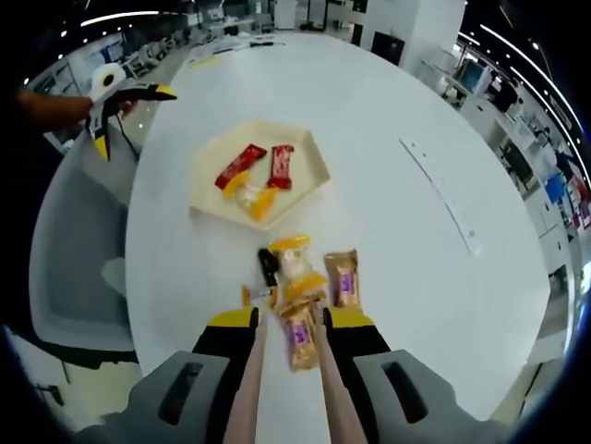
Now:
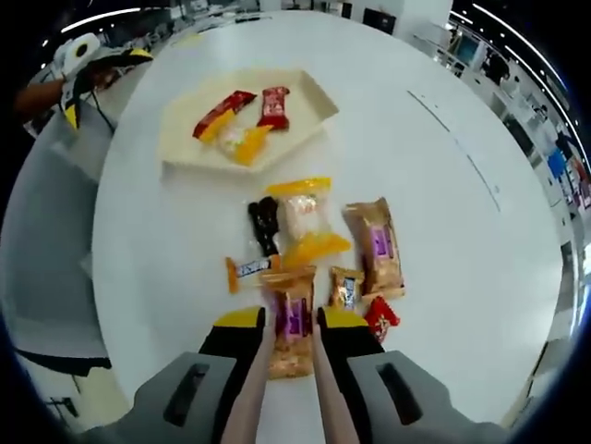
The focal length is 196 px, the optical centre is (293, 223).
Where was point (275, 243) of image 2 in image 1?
[275, 278]
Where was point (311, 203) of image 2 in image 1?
[303, 254]
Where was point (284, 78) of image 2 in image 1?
[291, 135]
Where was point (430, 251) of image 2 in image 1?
[390, 289]
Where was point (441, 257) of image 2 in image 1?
[399, 294]
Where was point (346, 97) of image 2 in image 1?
[341, 154]
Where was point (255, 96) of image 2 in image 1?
[266, 152]
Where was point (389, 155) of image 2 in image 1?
[367, 212]
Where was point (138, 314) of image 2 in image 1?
[169, 320]
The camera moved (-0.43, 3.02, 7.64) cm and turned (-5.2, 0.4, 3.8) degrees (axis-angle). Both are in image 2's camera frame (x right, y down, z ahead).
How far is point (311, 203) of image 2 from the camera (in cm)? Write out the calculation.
Same point in image 1: (303, 254)
Lens distortion: small
With the camera's turn undone = (303, 254) rotated by (5.2, -0.4, -3.8) degrees = (303, 235)
Shift in y = 235 − 203 = 32 px
Pixels from centre = 235 − 223 = 12 px
Depth = (focal length × move down − pixels from centre × move ahead) ÷ shift = (196 × 3.02 − 12 × 7.64) ÷ 32 = (591.92 − 91.68) ÷ 32 = 500.24 ÷ 32 = 15.6 cm
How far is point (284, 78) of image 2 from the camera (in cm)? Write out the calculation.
Same point in image 1: (291, 135)
Lens distortion: too large to triangulate
Depth ≈ 22.9 cm
